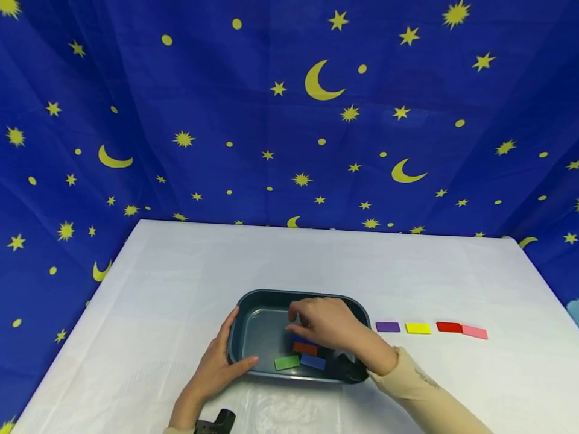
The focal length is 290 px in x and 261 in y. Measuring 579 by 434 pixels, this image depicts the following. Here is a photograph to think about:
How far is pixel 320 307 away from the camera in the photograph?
430 millimetres

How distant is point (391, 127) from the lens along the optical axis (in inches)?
21.51

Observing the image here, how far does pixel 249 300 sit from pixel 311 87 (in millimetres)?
469

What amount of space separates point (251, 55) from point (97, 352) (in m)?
0.64

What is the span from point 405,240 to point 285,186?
1.173ft

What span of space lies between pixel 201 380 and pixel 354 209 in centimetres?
51.1

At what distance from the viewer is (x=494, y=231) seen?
0.77 m

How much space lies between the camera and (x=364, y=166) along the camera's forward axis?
24.35 inches

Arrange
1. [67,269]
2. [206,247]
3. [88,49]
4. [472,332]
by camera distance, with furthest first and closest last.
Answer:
[206,247]
[472,332]
[67,269]
[88,49]

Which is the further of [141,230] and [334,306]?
[141,230]

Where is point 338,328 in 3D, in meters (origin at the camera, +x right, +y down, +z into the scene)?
(0.068, 0.174, 0.404)

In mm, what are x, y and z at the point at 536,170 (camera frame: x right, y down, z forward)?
(512, -107, 629)

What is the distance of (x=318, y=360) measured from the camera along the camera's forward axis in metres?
0.52

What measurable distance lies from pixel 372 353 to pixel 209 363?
25.8 cm

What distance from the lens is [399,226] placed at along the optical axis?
29.71 inches

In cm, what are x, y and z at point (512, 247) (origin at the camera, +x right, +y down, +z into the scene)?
(56.3, 8.6, 76.2)

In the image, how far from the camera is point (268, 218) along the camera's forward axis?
0.75 m

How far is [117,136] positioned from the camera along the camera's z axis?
1.840 ft

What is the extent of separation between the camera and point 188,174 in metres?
0.62

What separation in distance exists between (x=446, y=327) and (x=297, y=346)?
0.30m

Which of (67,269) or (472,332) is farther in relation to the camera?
(472,332)

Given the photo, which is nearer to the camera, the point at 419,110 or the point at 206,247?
the point at 419,110

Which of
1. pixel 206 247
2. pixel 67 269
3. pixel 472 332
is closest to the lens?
pixel 67 269
